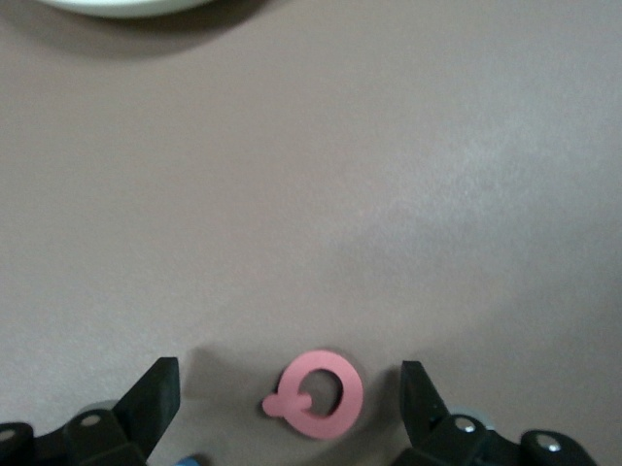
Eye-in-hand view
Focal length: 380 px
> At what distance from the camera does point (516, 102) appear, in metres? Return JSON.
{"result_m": 0.173}
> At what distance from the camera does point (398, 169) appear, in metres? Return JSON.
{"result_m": 0.168}
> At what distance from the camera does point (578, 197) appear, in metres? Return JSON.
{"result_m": 0.163}
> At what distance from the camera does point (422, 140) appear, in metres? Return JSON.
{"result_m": 0.171}
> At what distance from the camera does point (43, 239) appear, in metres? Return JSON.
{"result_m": 0.167}
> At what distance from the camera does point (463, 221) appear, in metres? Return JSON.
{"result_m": 0.163}
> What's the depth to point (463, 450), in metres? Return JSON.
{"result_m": 0.094}
